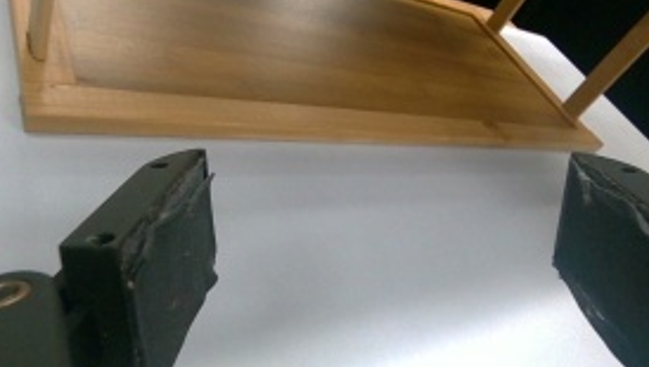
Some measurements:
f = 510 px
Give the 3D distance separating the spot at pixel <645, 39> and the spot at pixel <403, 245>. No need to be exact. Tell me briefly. About 325 mm.
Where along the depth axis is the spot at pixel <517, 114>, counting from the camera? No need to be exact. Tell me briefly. Roughly 435 mm.
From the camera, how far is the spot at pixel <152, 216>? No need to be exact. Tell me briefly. About 82 mm.
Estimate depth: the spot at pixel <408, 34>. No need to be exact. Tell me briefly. Looks like 446 mm.
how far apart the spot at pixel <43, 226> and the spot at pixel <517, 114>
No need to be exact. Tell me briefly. Approximately 373 mm.
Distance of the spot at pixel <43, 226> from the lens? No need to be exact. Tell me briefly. The spot at pixel <43, 226> sits about 182 mm away.
